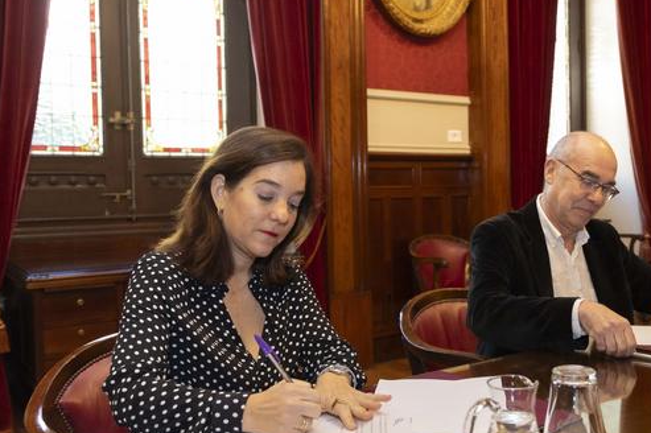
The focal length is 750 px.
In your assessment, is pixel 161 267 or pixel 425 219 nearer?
pixel 161 267

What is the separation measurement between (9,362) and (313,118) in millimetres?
2119

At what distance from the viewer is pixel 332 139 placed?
449cm

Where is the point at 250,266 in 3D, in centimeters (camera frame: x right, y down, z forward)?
(-18, 12, 179)

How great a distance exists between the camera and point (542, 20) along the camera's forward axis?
551cm

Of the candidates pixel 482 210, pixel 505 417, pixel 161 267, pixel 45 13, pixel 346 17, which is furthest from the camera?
pixel 482 210

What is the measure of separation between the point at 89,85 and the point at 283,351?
9.40 ft

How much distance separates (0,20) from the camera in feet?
11.5

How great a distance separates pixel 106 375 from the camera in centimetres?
160

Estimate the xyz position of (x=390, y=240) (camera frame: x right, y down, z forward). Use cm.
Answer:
(43, 16, 497)

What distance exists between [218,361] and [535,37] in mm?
4567

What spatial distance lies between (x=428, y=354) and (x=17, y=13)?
2613mm

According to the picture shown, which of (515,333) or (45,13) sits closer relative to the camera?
(515,333)

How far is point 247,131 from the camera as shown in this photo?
1.74 meters

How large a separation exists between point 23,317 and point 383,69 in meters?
2.65

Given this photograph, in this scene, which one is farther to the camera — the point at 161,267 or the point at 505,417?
the point at 161,267

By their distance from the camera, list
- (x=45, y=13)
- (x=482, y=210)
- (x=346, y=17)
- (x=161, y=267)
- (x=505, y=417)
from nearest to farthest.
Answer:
(x=505, y=417) → (x=161, y=267) → (x=45, y=13) → (x=346, y=17) → (x=482, y=210)

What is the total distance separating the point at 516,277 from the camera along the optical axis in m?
2.14

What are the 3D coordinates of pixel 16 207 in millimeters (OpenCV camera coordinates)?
(-1420, -41, 3542)

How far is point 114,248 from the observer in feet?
13.3

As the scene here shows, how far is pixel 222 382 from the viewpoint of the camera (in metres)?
1.61

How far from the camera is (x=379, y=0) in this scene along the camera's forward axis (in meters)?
4.83

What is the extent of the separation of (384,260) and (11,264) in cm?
226
